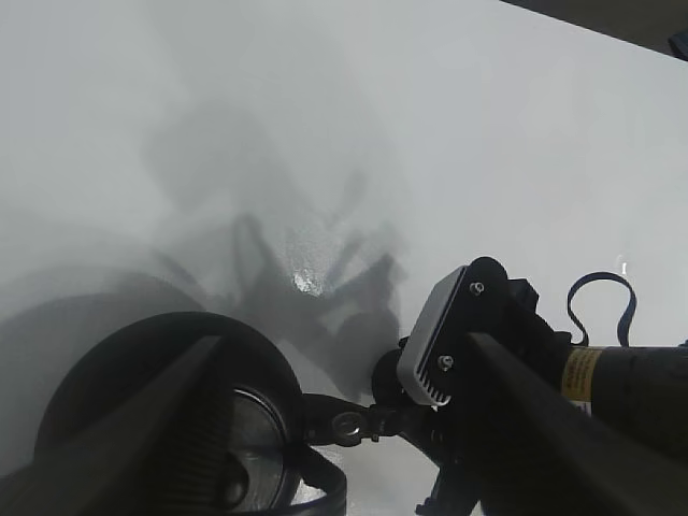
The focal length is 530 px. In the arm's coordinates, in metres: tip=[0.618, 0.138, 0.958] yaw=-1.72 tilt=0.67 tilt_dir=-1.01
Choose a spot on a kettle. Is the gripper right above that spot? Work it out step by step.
Kettle: pixel (256, 363)
Going straight down, the gripper lands at: (133, 303)
Error right in the image: about 0.044 m
Error up in the image: about -0.027 m
Image right, in the arm's axes = (cos(yaw), sin(yaw)) = (cos(-1.72), sin(-1.72)) = (-0.149, -0.989)
Image up, in the arm's axes = (-sin(yaw), cos(yaw)) = (0.989, -0.149)
Move = error right * image right + error up * image up = 0.044 * (-0.149, -0.989) + (-0.027) * (0.989, -0.149) = (-0.033, -0.039) m
Goal = tip + move = (0.618, 0.138) + (-0.033, -0.039) = (0.585, 0.099) m
Length of the move = sqrt((-0.033)^2 + (-0.039)^2) = 0.051 m
Lined up (within 0.02 m)? 0.051 >= 0.02, so no
